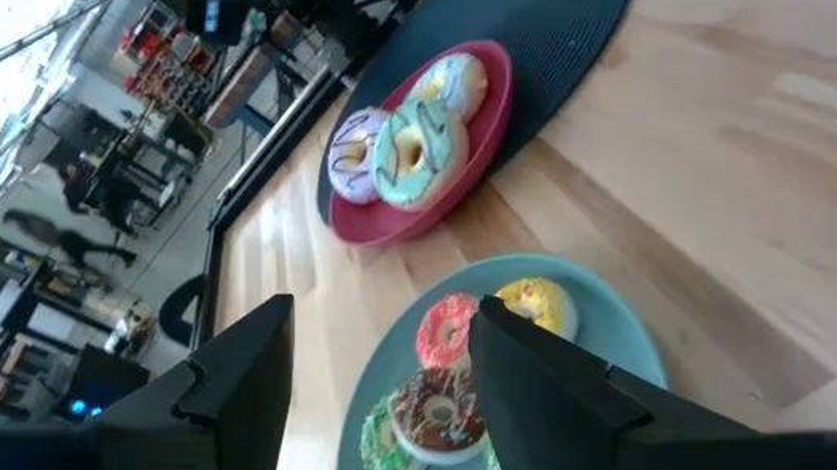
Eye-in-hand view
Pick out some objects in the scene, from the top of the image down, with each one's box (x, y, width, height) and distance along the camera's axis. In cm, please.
red plate: [330, 40, 182, 207], 43.1 cm
cream frosted donut: [408, 53, 80, 70], 40.0 cm
cream frosted donut: [371, 100, 99, 112], 37.8 cm
cream frosted donut: [327, 107, 62, 97], 47.5 cm
cream frosted donut: [496, 277, 83, 64], 24.8 cm
pink frosted donut: [416, 293, 62, 75], 29.0 cm
chocolate frosted donut: [391, 368, 95, 97], 24.9 cm

